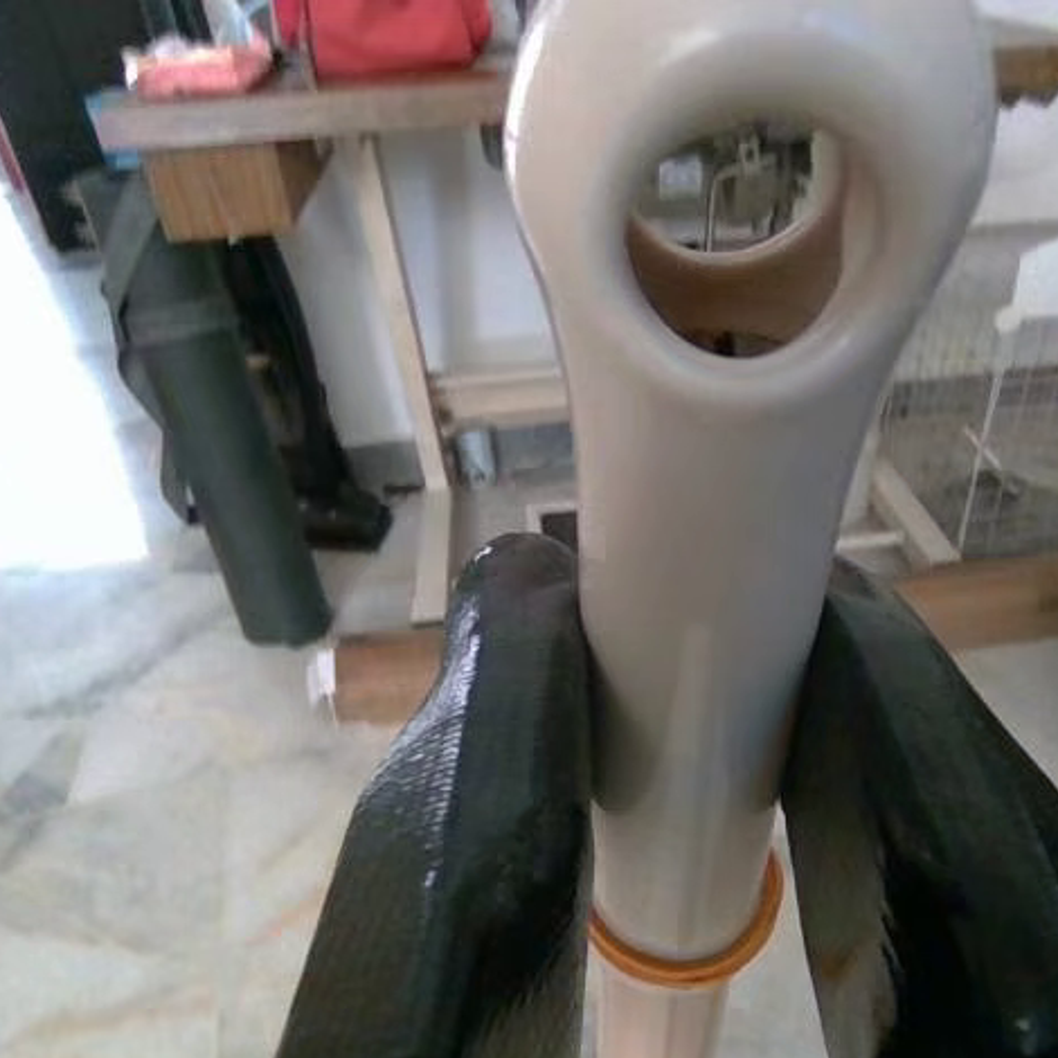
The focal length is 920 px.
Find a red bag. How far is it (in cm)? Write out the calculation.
Pixel: (359, 39)
Opposite edges: (284, 39), (487, 39)
Size in pixels = 487 - 284 = 203 px
Real size: about 20.7 cm
Depth = focal length * real size / size in pixels = 920 * 20.7 / 203 = 93.8 cm
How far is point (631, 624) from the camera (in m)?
0.074
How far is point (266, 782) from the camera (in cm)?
105.3
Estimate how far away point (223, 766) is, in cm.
107.5
